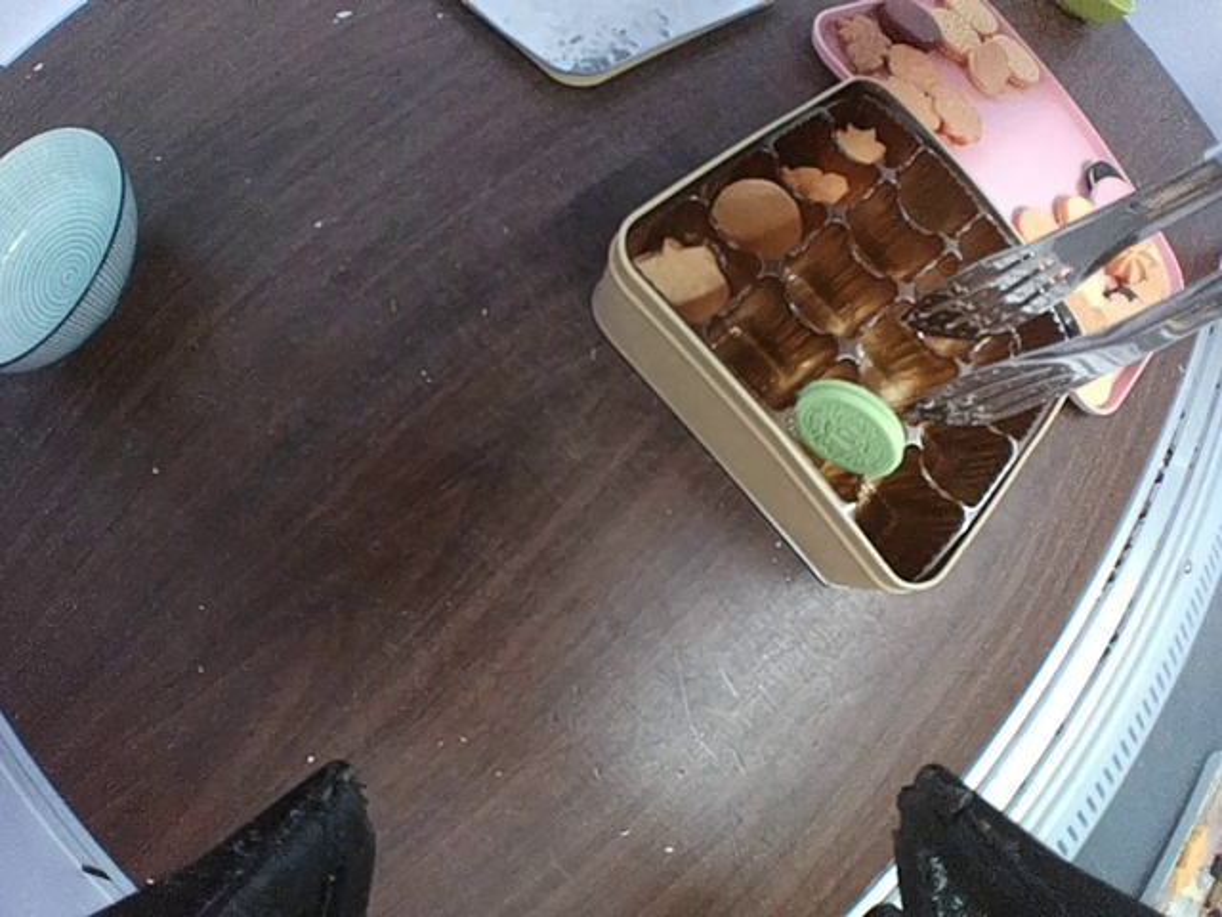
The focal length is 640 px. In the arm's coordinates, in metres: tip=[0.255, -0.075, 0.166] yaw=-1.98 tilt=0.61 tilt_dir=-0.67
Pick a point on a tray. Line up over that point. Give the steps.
Tray: at (1020, 170)
Going straight down, the gripper lands at: (563, 674)
Offset right in the picture ~ 0.290 m
Offset up in the picture ~ 0.297 m
Picture right, in the arm's axes = (cos(yaw), sin(yaw)) = (cos(-1.98), sin(-1.98)) = (-0.398, -0.917)
Picture up, in the arm's axes = (-sin(yaw), cos(yaw)) = (0.917, -0.398)
Move = offset right * picture right + offset up * picture up = 0.290 * (-0.398, -0.917) + 0.297 * (0.917, -0.398) = (0.157, -0.384) m
Target = tip + move = (0.255, -0.075) + (0.157, -0.384) = (0.412, -0.459) m
Distance to move = sqrt(0.157**2 + (-0.384)**2) = 0.415 m
Lined up before moving (within 0.02 m)? 0.415 >= 0.02, so no
